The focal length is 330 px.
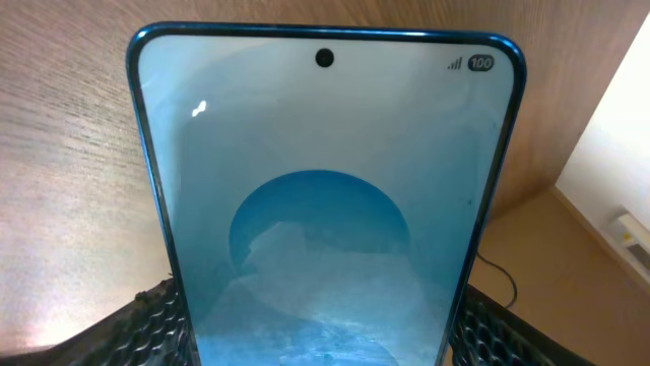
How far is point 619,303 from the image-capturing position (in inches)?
27.96

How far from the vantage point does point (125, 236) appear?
0.262m

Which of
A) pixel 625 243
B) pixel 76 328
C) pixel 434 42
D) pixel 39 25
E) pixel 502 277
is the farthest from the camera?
pixel 502 277

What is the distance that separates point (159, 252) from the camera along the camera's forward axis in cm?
30.5

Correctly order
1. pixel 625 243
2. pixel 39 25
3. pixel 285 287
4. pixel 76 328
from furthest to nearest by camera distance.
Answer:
pixel 625 243 → pixel 76 328 → pixel 39 25 → pixel 285 287

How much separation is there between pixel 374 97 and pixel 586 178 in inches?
32.07

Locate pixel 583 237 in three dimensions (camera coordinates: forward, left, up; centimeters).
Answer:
(80.1, -63.1, -13.1)

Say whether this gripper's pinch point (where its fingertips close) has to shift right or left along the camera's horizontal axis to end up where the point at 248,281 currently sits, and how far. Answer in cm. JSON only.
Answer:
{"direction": "left", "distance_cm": 1.9}

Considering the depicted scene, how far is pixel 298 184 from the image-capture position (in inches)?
2.90

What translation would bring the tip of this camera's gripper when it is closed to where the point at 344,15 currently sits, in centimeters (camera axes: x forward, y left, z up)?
(8.7, -1.1, 12.7)

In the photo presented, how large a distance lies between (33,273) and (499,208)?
85.4 cm

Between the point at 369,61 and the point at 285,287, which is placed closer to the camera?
the point at 369,61

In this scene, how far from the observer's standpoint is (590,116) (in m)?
0.506

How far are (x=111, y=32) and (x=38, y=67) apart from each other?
3.5 centimetres

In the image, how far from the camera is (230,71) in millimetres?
63

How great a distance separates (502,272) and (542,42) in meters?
0.714

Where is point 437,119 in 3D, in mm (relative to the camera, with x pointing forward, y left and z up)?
(67, -22, 13)

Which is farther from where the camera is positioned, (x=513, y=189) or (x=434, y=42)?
(x=513, y=189)

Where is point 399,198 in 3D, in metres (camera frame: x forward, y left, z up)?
(0.075, -0.017, -0.003)

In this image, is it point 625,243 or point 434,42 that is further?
point 625,243

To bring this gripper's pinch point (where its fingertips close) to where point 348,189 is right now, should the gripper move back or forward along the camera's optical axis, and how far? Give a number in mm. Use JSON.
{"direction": "back", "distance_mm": 21}

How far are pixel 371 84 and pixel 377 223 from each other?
0.032 m

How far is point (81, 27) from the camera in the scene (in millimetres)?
135

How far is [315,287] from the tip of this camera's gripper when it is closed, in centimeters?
1.2

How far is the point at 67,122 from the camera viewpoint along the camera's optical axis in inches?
6.51

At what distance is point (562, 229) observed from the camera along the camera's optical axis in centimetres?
83.1
